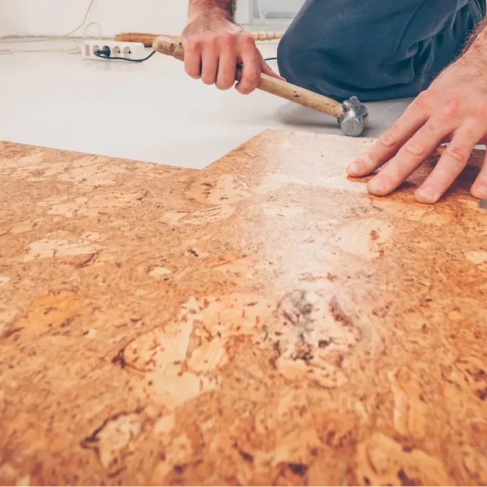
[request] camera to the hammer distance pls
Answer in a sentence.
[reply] Measured from the camera, the hammer is 604 millimeters away.
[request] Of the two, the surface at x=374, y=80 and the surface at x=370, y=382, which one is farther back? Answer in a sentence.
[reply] Checking the surface at x=374, y=80 against the surface at x=370, y=382, the farther from the camera turns out to be the surface at x=374, y=80.
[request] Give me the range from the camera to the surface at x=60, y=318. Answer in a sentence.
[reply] The picture puts the surface at x=60, y=318 at a depth of 308 millimeters.
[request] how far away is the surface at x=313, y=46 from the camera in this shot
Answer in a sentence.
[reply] Measured from the camera, the surface at x=313, y=46 is 720 millimeters away.
